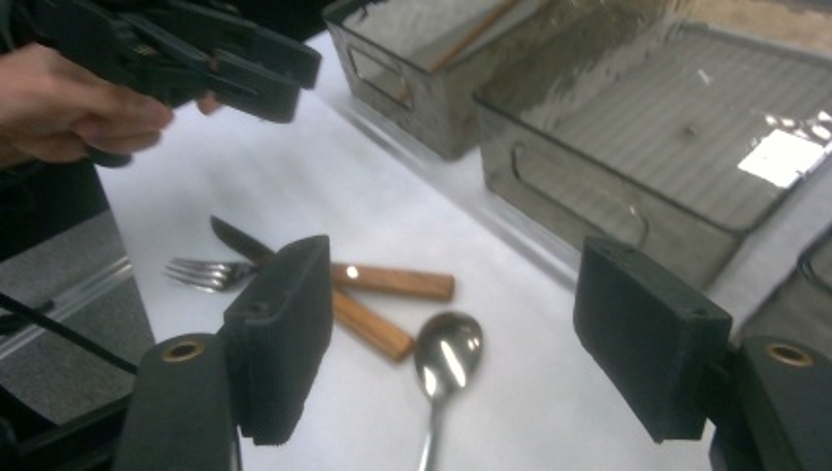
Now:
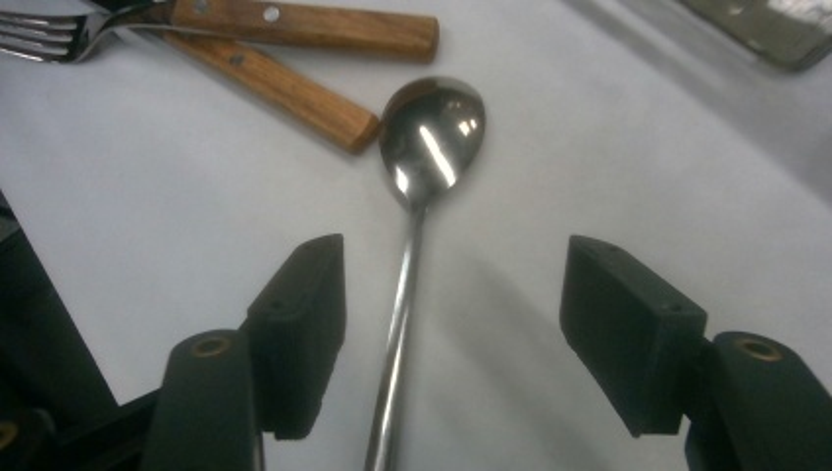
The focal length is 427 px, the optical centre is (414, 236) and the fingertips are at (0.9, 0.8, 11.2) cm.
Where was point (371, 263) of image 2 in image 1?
[405, 440]
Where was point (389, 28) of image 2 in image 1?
[423, 282]
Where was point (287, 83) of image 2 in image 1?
[358, 314]
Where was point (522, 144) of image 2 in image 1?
[508, 357]
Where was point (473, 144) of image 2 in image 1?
[476, 356]
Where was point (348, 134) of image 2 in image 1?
[394, 349]
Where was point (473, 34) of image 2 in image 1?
[475, 284]
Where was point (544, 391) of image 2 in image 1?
out of view
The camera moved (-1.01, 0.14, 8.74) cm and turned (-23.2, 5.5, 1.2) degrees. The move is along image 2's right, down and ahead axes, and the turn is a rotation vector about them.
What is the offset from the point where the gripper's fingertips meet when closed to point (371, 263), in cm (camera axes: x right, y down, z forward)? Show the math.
Same point in image 1: (405, 440)
Lens distortion: small
Without the rotation = (405, 440) rotated by (23.2, -5.5, -1.2) degrees = (368, 254)
Parallax in y = 254 - 263 = -9 px, too small to triangulate
Estimated depth ≈ 14.6 cm
Right of the camera = (x - centre x) · depth / focal length = (371 - 414) · 14.6 / 427 = -1.5 cm
Down from the camera = (y - centre y) · depth / focal length = (263 - 236) · 14.6 / 427 = 0.9 cm
Offset = (right, down, depth) - fingertips = (-1.5, 0.9, 14.6) - (0.9, 0.8, 11.2) = (-2.4, 0.1, 3.4) cm
Between the fingers? no
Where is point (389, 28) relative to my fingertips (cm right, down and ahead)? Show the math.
Same point in image 1: (423, 282)
Lens distortion: small
Without the rotation = (423, 282) rotated by (23.2, -5.5, -1.2) degrees = (380, 105)
Parallax in y = 105 - 28 = 77 px
Pixels from centre = 105 - 236 = -131 px
Depth = (focal length · move down - pixels from centre · move ahead) / parallax = (427 · 0.14 - (-131) · 8.74) / 77 = (59.78 - (-1144.94)) / 77 = 1204.72 / 77 = 15.6 cm
Right of the camera = (x - centre x) · depth / focal length = (389 - 414) · 15.6 / 427 = -0.9 cm
Down from the camera = (y - centre y) · depth / focal length = (28 - 236) · 15.6 / 427 = -7.6 cm
Offset = (right, down, depth) - fingertips = (-0.9, -7.6, 15.6) - (0.9, 0.8, 11.2) = (-1.8, -8.4, 4.4) cm
Between the fingers? no
